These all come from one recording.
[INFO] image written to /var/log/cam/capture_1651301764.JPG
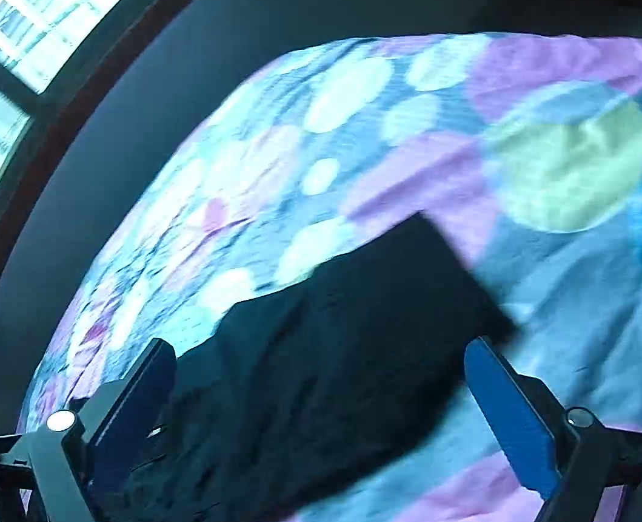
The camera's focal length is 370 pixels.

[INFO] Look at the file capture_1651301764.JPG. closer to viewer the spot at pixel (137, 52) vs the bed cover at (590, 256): The bed cover at (590, 256)
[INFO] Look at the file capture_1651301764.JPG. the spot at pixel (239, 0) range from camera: 77 cm
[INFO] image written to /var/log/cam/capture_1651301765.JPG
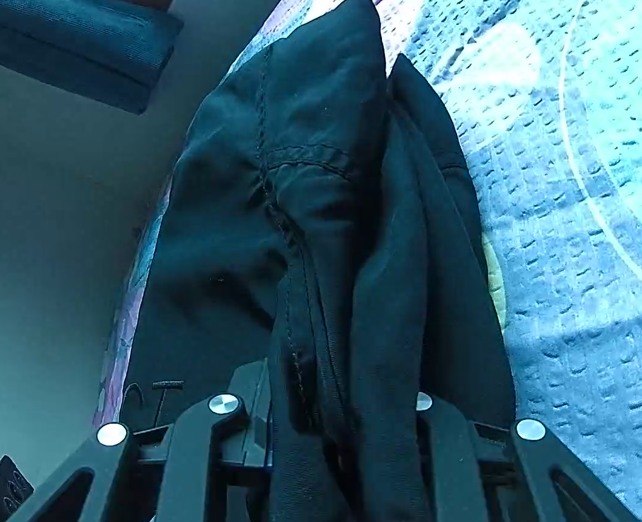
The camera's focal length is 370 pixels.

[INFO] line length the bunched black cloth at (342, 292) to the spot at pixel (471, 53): 15 cm
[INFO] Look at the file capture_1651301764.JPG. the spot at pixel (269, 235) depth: 37 cm
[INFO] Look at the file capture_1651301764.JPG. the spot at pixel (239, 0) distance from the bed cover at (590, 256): 97 cm
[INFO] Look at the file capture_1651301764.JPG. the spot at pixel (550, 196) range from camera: 19 cm
